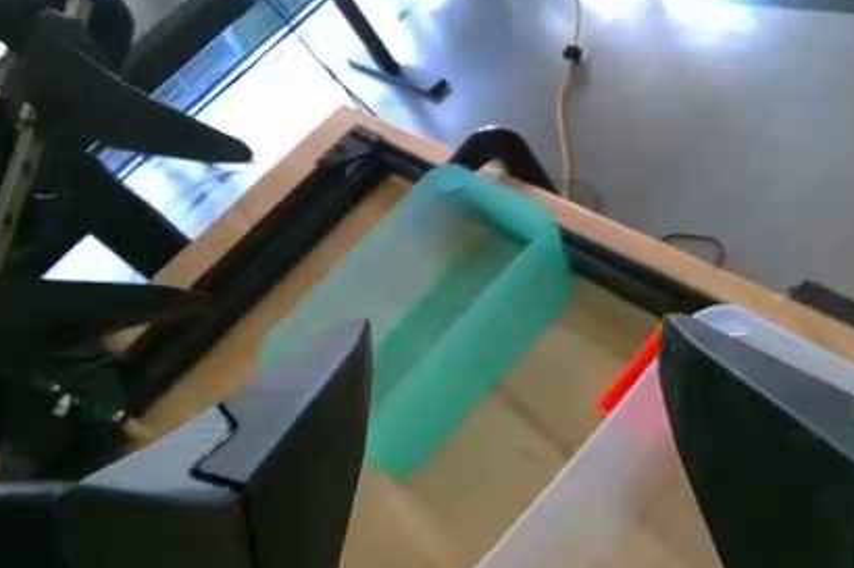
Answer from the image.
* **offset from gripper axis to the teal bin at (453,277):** Left: 1.6 centimetres / down: 15.4 centimetres.
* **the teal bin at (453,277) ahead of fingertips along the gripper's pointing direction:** 35.9 centimetres.
